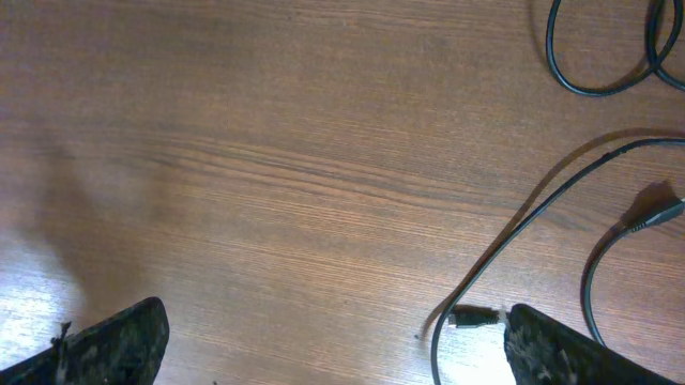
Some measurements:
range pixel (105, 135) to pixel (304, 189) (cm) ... 23
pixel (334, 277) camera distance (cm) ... 35
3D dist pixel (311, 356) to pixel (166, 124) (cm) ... 28
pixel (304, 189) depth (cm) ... 35
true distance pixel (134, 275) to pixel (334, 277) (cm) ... 21
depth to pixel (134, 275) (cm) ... 37
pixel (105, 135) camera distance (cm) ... 37
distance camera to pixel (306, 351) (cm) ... 35
